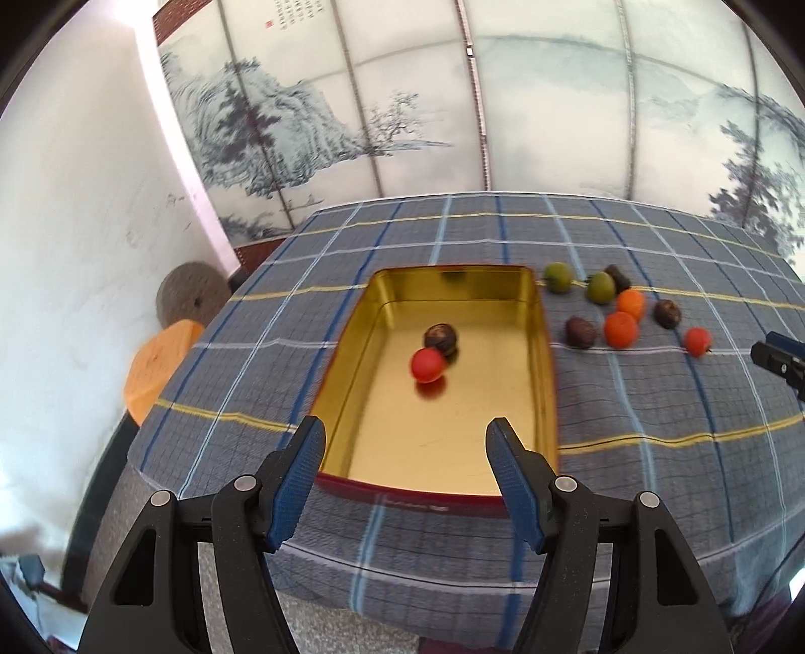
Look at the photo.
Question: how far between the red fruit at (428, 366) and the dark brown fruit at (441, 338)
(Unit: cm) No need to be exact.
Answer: Around 4 cm

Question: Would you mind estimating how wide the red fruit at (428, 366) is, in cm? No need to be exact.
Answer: Around 3 cm

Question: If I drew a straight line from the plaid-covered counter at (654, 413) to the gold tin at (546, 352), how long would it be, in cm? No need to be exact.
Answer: Around 13 cm

